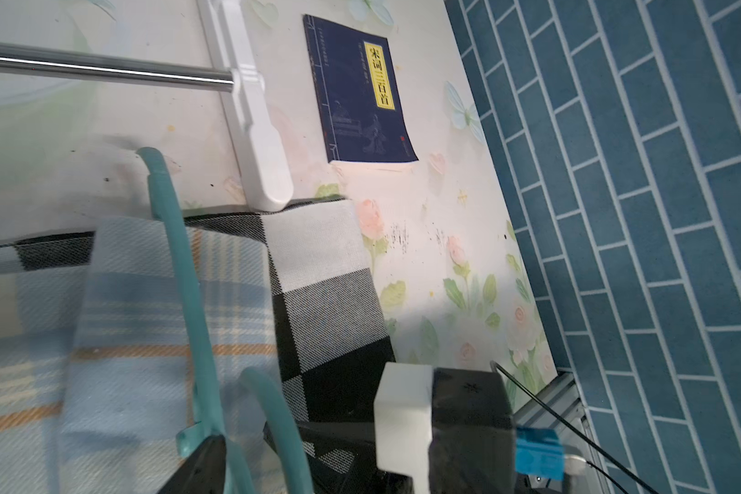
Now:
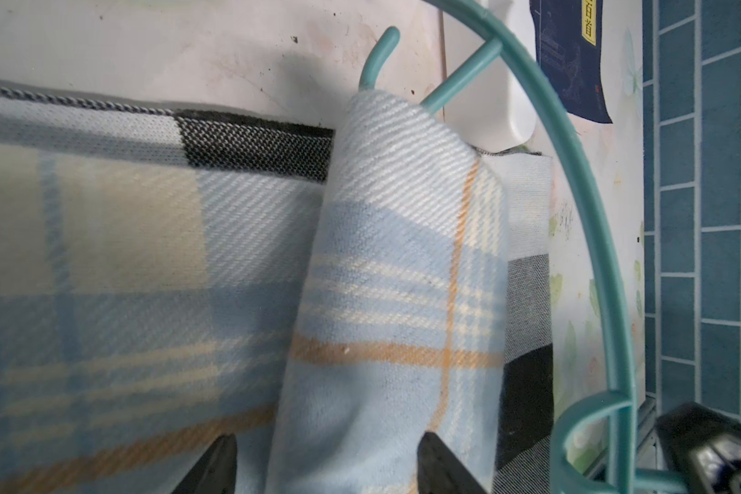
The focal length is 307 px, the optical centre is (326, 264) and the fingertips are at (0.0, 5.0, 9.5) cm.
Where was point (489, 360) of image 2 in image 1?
[241, 349]
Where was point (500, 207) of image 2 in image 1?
[241, 252]
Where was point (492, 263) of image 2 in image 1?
[233, 287]
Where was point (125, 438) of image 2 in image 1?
out of view
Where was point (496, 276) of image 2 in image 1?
[241, 295]
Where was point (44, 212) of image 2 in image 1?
out of view
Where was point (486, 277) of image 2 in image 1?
[228, 297]
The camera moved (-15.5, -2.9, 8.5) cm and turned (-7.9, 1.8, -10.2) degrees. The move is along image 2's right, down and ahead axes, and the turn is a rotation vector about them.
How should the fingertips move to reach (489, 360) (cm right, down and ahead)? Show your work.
Same point in image 1: (241, 349)
Lens distortion: small
With the camera's turn undone = (241, 349) rotated by (7.9, -1.8, 10.2) degrees = (223, 289)
Shift in x = 223 - 489 = -266 px
Pixels from centre = 223 - 326 = -103 px
Depth = (focal length · move right - pixels from centre · move ahead) / shift = (307 · (-15.5) - (-103) · 8.5) / (-266) = (-4758.5 - (-875.5)) / (-266) = -3883 / (-266) = 14.6 cm
Right of the camera ≈ 7.8 cm
Down from the camera ≈ 4.3 cm
From the fingertips = (right, down, depth) - fingertips = (7.8, 4.3, 14.6) - (0.0, 5.0, 9.5) = (7.8, -0.7, 5.1) cm
Is that point where the fingertips would close? no
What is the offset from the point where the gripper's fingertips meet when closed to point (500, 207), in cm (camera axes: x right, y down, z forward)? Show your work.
Same point in image 1: (241, 252)
Lens distortion: small
With the camera's turn undone = (241, 252) rotated by (7.9, -1.8, 10.2) degrees = (236, 193)
Shift in x = 236 - 500 = -264 px
Pixels from centre = 236 - 326 = -90 px
Depth = (focal length · move right - pixels from centre · move ahead) / shift = (307 · (-15.5) - (-90) · 8.5) / (-264) = (-4758.5 - (-765)) / (-264) = -3993.5 / (-264) = 15.1 cm
Right of the camera ≈ 8.5 cm
Down from the camera ≈ -2.6 cm
From the fingertips = (right, down, depth) - fingertips = (8.5, -2.6, 15.1) - (0.0, 5.0, 9.5) = (8.5, -7.6, 5.6) cm
Is that point where the fingertips would close? no
